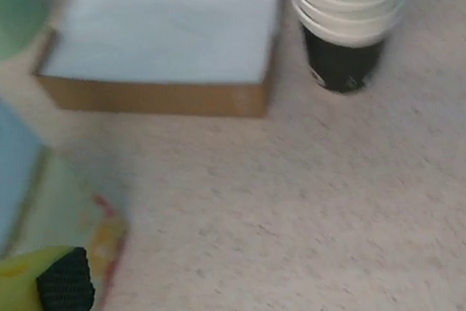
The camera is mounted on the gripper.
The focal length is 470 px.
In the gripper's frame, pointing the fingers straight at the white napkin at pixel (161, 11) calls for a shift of 12.5 cm to the left and 5.9 cm down.
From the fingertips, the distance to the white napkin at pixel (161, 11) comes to 40.8 cm.
